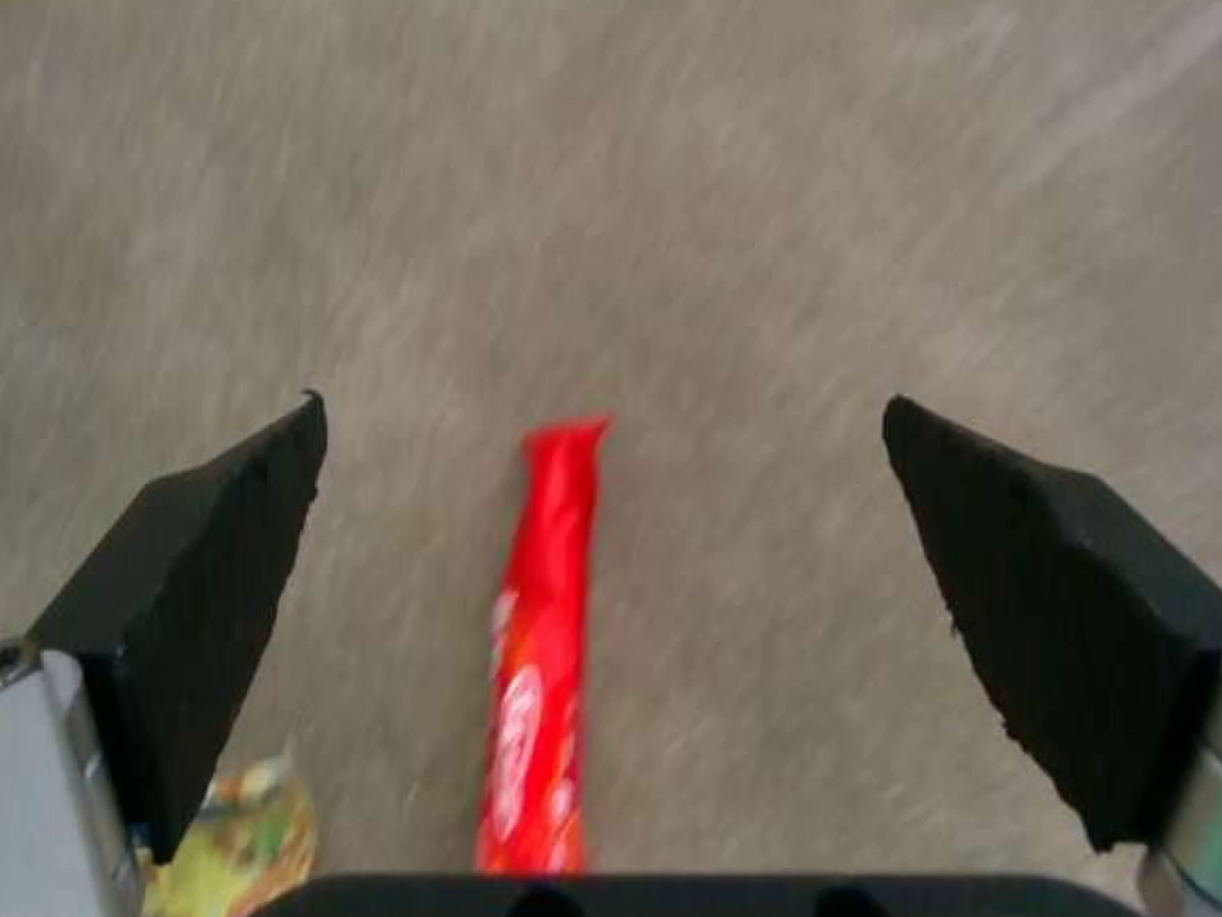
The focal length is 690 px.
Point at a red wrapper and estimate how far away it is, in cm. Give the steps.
Location: (538, 669)
Opposite edges: (491, 641), (584, 646)
Size in the image = sqrt((584 - 491)^2 + (646 - 641)^2) = 93 px
True size ≈ 3.8 cm
Depth = focal length * true size / size in the image = 690 * 3.8 / 93 = 28.2 cm
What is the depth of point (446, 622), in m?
0.34
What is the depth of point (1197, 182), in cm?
40.4
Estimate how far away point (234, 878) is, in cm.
28.7
